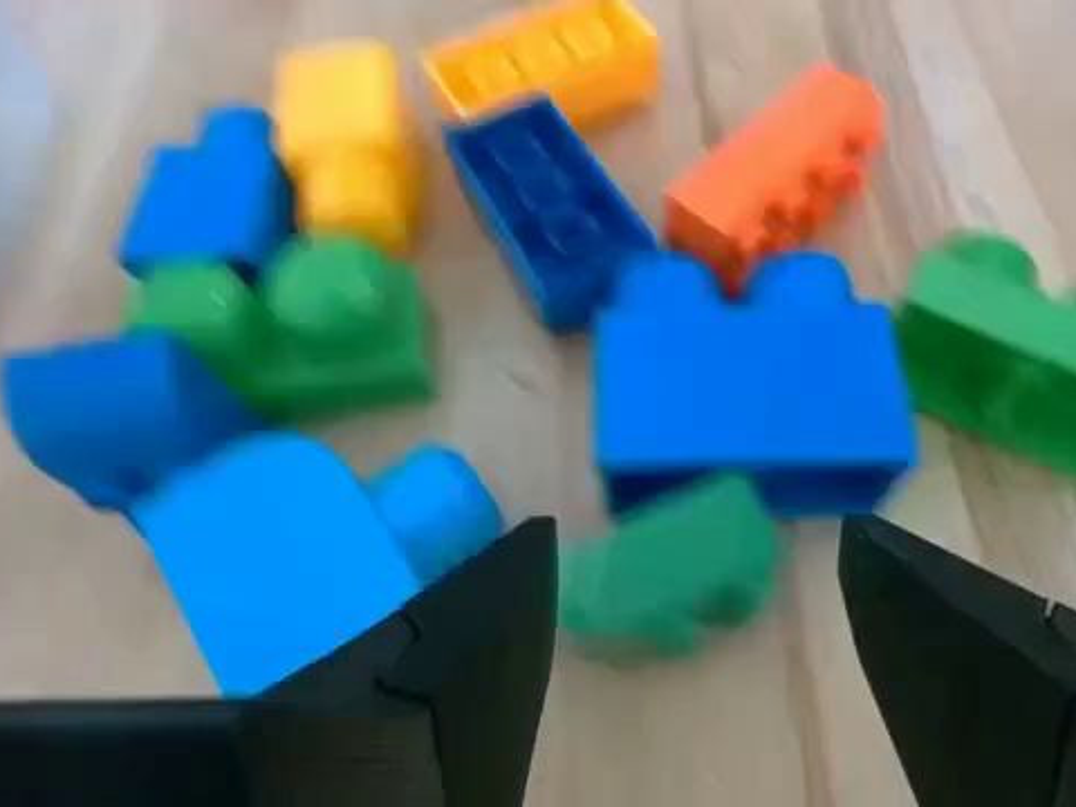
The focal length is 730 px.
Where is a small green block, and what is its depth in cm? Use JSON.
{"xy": [666, 577], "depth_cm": 14.2}
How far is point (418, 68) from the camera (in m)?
0.25
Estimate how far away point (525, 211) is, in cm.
19.0
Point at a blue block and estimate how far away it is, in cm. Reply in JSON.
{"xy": [752, 386], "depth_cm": 15.8}
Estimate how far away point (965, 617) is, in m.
0.07
